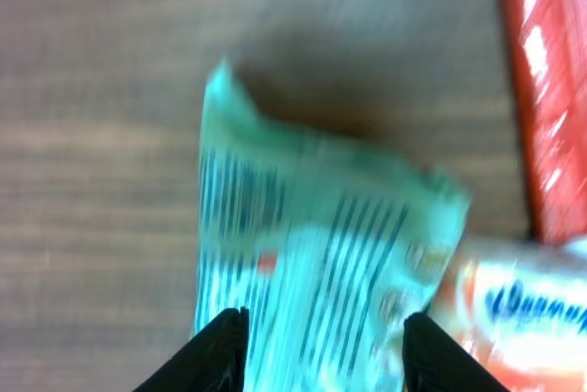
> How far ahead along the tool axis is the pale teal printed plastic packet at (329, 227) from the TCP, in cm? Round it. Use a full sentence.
Measured along the approach axis, the fingertips are short of the pale teal printed plastic packet at (329, 227) by 2 cm.
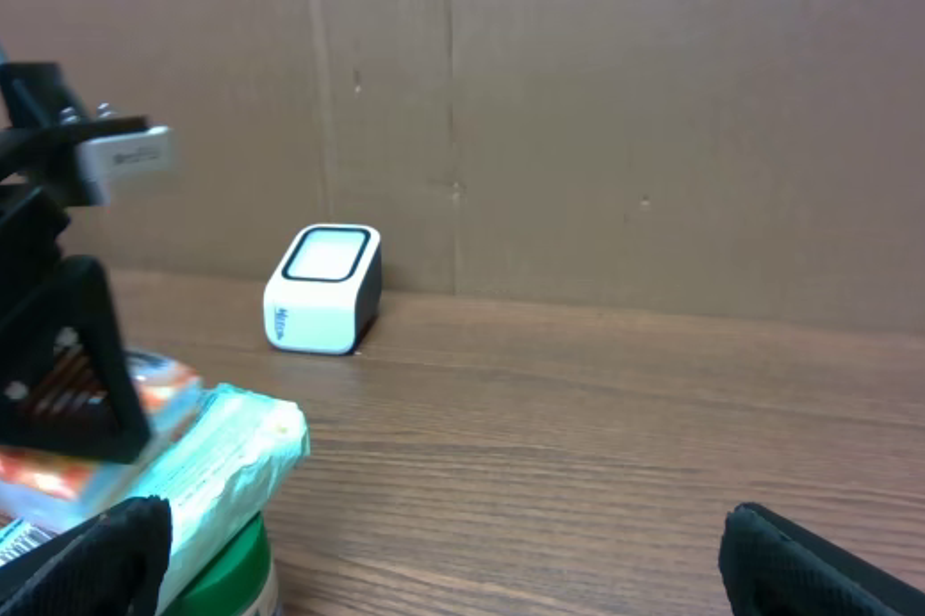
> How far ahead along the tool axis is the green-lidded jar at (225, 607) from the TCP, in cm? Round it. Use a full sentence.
Measured along the approach axis, the fingertips are short of the green-lidded jar at (225, 607) by 7 cm.
